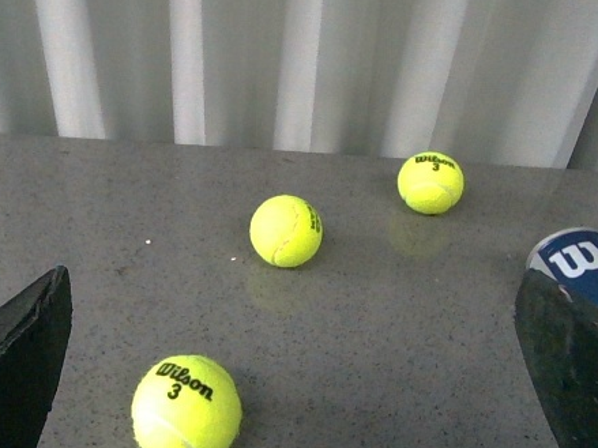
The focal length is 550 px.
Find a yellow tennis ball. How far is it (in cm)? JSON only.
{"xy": [187, 410], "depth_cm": 32.3}
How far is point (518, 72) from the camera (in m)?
0.66
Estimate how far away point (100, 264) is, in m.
0.51
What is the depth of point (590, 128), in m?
0.71
